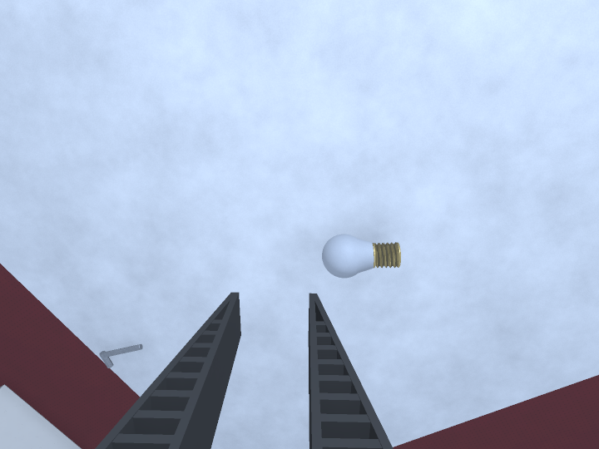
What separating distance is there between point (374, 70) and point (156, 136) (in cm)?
21.4

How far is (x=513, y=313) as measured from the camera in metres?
0.397

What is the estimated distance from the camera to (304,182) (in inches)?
14.02

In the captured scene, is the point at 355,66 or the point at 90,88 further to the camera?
the point at 90,88

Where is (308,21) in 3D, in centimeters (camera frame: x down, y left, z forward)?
(-17.2, -0.7, 30.2)

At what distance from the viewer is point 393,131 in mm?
331

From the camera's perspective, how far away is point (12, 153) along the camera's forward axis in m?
0.366

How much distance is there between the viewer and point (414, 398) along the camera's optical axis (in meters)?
0.456

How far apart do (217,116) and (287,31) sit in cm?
9.8

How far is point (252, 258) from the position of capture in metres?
0.394

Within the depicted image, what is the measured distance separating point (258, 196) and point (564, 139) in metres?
0.289

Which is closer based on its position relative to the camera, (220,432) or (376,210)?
(376,210)

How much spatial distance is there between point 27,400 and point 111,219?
1678 millimetres

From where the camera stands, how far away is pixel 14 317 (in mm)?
1356

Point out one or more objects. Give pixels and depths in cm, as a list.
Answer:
- bulb (358,255): 34.1 cm
- hex key (117,352): 45.2 cm

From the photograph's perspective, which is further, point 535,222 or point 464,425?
point 464,425

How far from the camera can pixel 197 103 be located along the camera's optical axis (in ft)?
1.096

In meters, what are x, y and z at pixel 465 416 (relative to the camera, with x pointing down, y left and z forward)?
(0.248, -0.214, 0.461)
